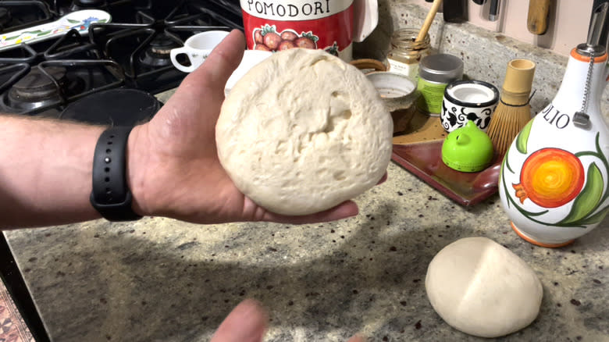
Input: For this image, determine the depth of the white ceramic mug at (197, 49). In cm, please.
Output: 79.8
Input: Along its longest axis, how long is the bamboo matcha whisk at (512, 105) in cm?
Output: 10.0
